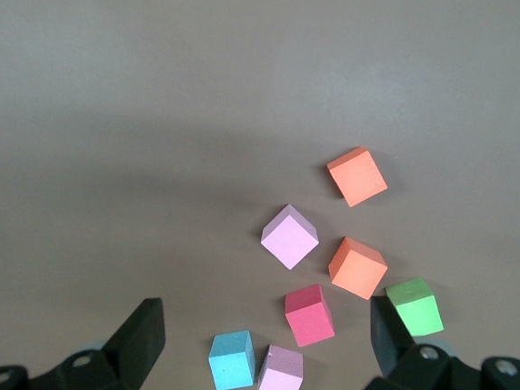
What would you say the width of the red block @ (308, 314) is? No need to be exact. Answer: 6cm
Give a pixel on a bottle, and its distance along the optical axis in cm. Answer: No bottle in view
